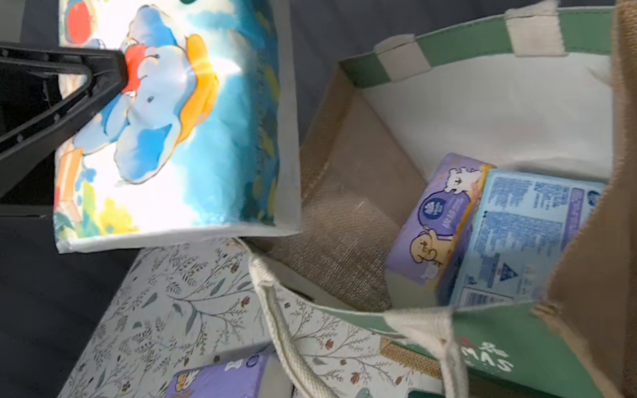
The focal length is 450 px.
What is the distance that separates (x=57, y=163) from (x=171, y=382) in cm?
48.0

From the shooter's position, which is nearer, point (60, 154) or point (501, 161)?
point (60, 154)

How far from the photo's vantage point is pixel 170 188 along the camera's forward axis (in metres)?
0.188

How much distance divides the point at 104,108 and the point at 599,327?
0.817 feet

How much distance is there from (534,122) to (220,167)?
0.823 feet

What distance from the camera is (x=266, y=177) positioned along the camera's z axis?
0.192 m

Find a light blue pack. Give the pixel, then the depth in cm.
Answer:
[523, 231], 30.8 cm

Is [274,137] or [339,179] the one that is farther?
[339,179]

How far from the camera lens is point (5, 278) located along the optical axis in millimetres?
845

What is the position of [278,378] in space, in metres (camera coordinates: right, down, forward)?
(-0.037, 0.176, 0.504)

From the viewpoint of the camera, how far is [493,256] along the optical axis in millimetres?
311

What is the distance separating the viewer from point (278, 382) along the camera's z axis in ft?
1.649

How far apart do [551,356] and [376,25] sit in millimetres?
450

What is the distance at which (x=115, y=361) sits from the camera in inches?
29.93

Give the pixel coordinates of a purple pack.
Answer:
(433, 219)

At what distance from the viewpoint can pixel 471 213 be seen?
378mm

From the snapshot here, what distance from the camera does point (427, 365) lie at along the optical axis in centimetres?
43.2

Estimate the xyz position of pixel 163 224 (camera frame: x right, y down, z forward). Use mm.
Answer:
(-57, 8, 190)

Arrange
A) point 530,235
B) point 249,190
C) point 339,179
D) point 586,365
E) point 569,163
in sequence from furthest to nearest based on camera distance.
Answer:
1. point 339,179
2. point 569,163
3. point 530,235
4. point 586,365
5. point 249,190
